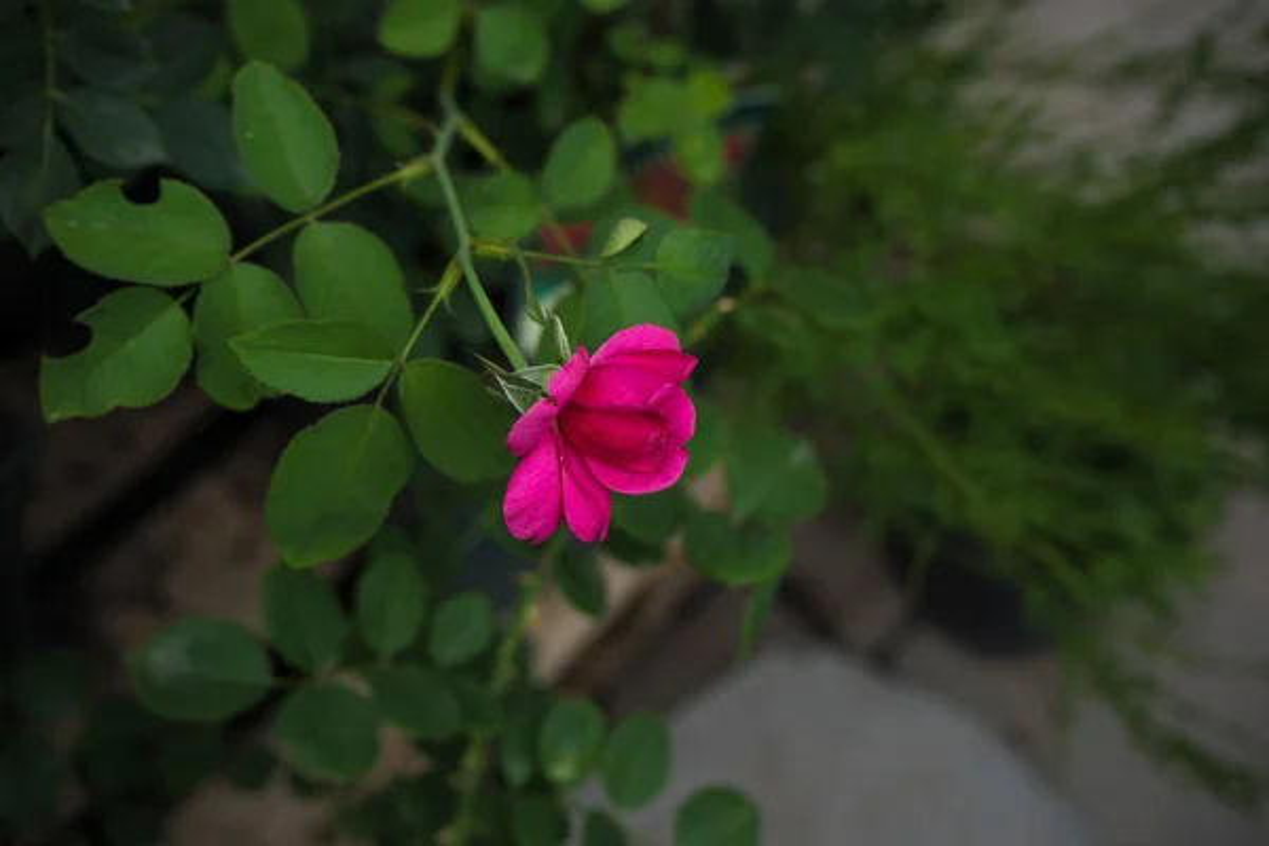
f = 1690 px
Find which of the spot at pixel (113, 127) and the pink rose flower lies farther from the camera.
=> The spot at pixel (113, 127)
What depth would a depth sensor at the camera report for the rose petal at (536, 493)?
=> Around 14.9 inches
Tell me how far it is between the pink rose flower at (601, 436) and the green leaf at (142, 233).
=> Around 5.1 inches
